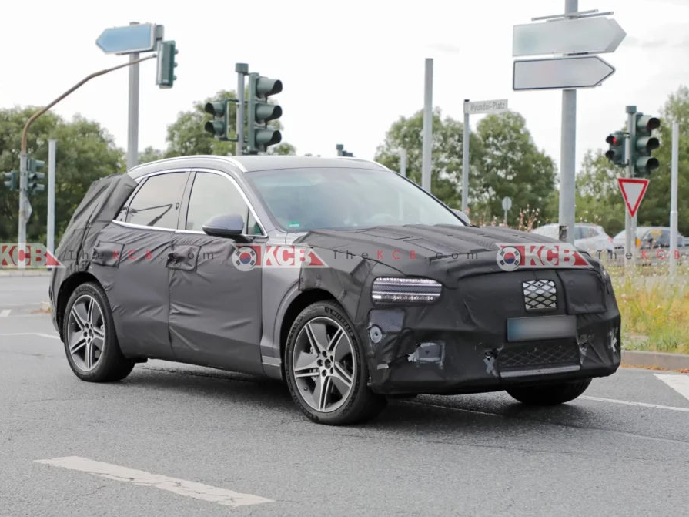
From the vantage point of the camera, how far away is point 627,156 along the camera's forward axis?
1755 cm

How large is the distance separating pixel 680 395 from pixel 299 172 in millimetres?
3449

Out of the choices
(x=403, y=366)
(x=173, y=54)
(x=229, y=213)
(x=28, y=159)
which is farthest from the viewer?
(x=28, y=159)

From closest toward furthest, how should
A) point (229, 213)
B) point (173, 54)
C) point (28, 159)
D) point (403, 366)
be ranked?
point (403, 366)
point (229, 213)
point (173, 54)
point (28, 159)

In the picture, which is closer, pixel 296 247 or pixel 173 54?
pixel 296 247

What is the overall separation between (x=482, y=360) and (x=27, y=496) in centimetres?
268

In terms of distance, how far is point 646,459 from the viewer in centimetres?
594

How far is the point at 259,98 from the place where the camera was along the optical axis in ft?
57.0

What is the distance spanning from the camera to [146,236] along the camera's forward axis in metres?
8.54

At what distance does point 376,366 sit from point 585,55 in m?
6.92

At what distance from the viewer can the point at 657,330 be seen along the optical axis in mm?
12292

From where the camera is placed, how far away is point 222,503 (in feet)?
16.1

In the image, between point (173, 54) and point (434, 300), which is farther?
point (173, 54)

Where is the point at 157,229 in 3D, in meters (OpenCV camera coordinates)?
(-1.43, -0.22, 8.51)

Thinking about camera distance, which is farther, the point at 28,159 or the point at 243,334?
the point at 28,159

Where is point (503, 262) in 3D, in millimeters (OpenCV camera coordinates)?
(943, 23, 6609)

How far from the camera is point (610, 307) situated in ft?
23.1

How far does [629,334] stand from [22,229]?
3198cm

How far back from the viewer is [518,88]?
1247 centimetres

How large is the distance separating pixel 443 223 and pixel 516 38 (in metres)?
5.31

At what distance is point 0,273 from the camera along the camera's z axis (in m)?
40.6

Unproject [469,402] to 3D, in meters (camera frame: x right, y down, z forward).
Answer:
(0.90, 1.04, 8.01)

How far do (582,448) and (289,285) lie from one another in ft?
6.84
